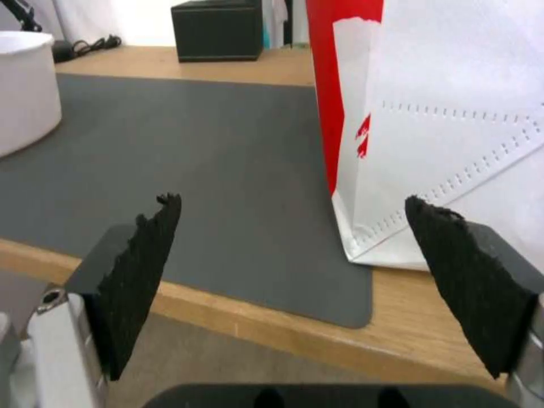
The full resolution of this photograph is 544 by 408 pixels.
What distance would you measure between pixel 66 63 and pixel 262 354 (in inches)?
36.20

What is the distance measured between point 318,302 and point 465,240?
0.13m

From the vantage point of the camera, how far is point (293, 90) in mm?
515

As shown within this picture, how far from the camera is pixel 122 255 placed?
82 millimetres

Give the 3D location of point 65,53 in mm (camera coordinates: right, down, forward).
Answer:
(-597, -328, 785)

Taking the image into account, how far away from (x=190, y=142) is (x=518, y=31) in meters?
0.35

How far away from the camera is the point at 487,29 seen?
144 mm

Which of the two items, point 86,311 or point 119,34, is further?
point 119,34

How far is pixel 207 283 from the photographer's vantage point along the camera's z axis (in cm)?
22.6

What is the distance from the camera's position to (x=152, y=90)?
21.94 inches

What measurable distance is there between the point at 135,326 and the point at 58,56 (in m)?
0.95

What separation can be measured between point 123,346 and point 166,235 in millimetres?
37

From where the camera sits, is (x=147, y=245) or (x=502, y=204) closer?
(x=147, y=245)

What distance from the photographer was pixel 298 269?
0.23 metres

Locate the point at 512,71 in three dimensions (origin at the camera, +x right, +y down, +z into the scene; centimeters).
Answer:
(12.8, -5.4, 14.7)

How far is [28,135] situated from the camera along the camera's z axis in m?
0.38

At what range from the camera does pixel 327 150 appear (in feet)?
0.78

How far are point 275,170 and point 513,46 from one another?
0.743 feet

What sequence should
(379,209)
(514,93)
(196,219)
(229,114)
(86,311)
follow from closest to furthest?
(86,311) < (514,93) < (379,209) < (196,219) < (229,114)

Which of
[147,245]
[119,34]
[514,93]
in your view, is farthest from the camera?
[119,34]

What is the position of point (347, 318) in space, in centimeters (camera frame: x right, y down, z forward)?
(5.3, 6.1, 20.0)

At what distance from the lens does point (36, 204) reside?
313mm

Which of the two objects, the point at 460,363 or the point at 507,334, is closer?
the point at 507,334
